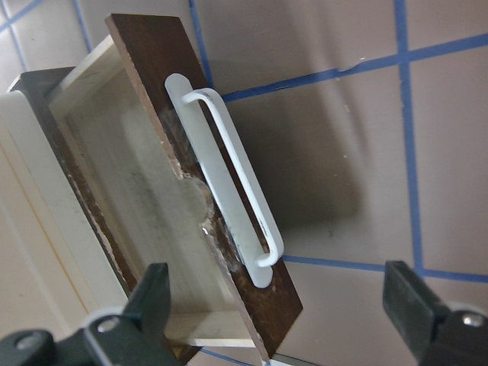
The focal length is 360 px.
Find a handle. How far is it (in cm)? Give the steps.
Position in the image: (258, 261)
Edge pixels: (208, 185), (251, 166)
Size in pixels = √((251 - 208)² + (185 - 166)²) = 47 px
Physical size ≈ 3.8 cm
Depth = focal length · physical size / size in pixels = 360 · 3.8 / 47 = 29.1 cm
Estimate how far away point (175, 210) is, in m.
0.41
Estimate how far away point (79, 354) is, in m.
0.09
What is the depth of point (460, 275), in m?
0.38
